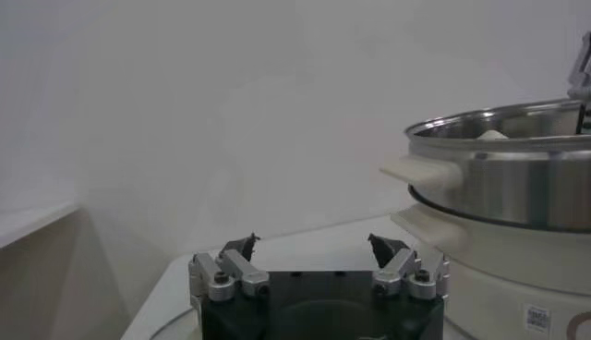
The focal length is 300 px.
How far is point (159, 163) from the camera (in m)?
0.637
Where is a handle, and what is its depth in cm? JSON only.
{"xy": [426, 173], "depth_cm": 27.9}
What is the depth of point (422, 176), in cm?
27.7
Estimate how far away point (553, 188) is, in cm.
22.0
